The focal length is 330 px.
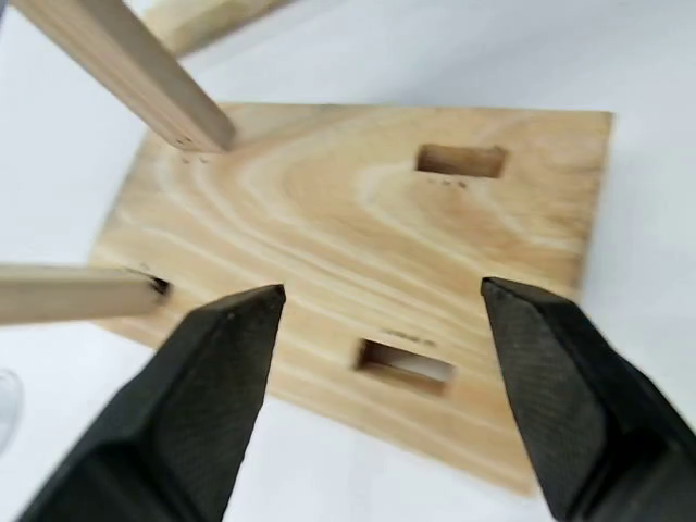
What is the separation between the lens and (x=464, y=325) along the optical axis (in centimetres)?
12.3

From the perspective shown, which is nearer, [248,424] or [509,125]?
[248,424]

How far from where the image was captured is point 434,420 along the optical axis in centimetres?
11.8

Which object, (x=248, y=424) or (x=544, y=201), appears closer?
(x=248, y=424)

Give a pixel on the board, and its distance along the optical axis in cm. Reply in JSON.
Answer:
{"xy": [359, 250], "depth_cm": 14.5}

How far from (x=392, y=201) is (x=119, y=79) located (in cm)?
14.4

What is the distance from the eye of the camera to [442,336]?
0.12m

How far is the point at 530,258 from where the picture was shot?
0.400 ft

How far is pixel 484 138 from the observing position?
14.2cm

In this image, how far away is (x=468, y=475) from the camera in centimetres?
12.0

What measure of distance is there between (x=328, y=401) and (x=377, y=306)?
44mm

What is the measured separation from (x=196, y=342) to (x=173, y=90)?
0.513 feet

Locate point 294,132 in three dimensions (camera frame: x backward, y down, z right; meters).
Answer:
(-0.178, -0.079, -0.039)

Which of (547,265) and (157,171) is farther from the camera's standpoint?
(157,171)

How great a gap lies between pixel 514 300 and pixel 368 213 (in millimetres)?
86

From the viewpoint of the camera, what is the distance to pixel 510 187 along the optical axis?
0.13 metres

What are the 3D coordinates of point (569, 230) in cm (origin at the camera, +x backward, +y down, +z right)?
(-12.0, -1.7, 7.4)

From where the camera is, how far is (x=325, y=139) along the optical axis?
0.555ft
